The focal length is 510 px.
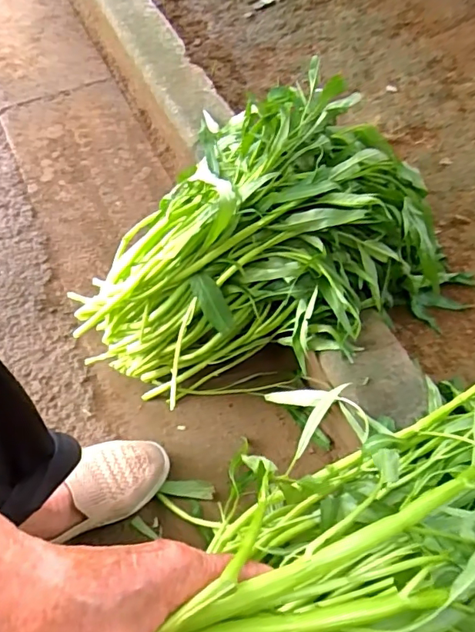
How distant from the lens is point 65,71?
1083mm

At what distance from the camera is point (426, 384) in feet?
1.85

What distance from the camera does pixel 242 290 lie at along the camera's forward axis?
61.8 centimetres

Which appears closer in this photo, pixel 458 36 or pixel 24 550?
pixel 24 550

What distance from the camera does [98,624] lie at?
0.20m

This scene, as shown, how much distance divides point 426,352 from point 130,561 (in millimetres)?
545

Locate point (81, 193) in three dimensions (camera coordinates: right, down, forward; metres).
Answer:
(-0.278, -0.219, 0.911)

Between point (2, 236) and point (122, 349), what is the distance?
1.216 ft

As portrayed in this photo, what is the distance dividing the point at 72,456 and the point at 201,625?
29.7 cm

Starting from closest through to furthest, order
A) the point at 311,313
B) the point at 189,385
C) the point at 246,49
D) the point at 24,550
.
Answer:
the point at 24,550, the point at 311,313, the point at 189,385, the point at 246,49

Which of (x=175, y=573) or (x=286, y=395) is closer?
(x=175, y=573)

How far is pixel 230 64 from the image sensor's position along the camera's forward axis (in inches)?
38.46

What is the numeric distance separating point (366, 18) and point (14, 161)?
2.518 ft

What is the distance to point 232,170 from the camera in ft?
2.01

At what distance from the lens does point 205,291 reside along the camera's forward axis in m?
0.60

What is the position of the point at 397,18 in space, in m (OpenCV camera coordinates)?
(0.334, -0.620, 1.061)

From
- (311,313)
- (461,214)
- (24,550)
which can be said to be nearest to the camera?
(24,550)

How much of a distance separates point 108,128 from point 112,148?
0.06m

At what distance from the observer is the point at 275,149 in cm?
58.4

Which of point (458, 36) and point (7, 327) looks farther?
point (458, 36)

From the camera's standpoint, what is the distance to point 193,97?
32.79 inches

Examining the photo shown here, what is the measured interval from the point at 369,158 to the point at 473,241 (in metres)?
0.27

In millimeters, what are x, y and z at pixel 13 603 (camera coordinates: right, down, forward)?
(-86, 111, 199)
